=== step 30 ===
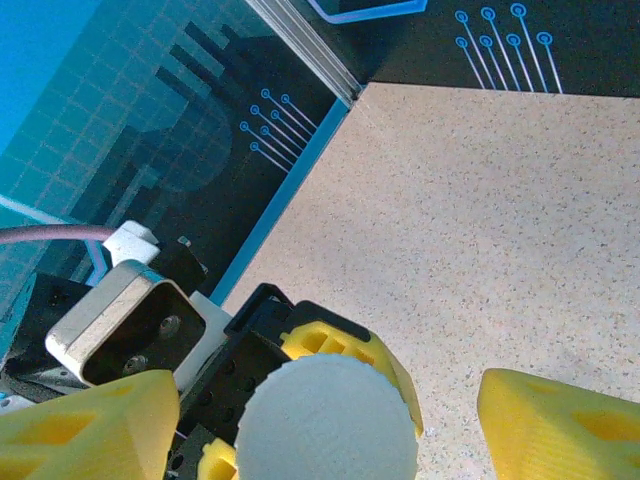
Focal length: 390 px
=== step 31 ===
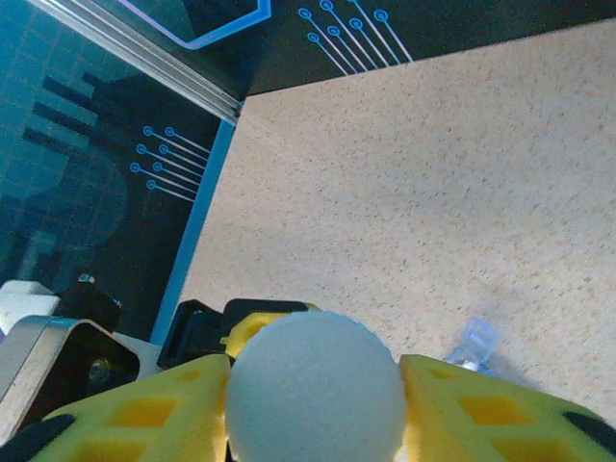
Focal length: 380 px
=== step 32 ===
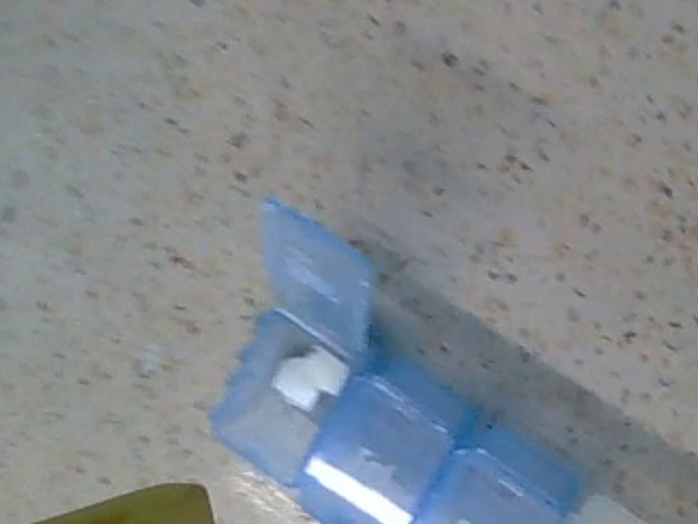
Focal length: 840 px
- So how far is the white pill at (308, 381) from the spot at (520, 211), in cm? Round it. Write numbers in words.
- six centimetres
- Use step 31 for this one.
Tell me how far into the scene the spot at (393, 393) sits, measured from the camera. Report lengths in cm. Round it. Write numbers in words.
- eight centimetres
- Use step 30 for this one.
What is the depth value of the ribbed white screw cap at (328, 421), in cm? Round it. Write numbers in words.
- nine centimetres
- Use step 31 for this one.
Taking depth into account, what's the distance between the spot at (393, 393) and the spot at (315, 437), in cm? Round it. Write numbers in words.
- two centimetres
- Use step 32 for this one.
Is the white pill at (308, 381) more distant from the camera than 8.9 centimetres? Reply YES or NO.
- YES
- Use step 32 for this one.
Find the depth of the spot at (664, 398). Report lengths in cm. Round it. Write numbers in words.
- eighteen centimetres
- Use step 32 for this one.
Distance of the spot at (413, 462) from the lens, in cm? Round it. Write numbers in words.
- nineteen centimetres
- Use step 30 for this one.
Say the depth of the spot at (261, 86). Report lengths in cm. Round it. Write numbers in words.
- seventy-two centimetres
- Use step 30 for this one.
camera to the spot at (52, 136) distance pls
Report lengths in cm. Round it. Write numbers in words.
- fifty-seven centimetres
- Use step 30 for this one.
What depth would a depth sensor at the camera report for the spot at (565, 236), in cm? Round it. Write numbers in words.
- forty centimetres
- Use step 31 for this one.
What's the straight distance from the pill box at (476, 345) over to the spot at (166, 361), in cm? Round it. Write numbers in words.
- twenty-seven centimetres
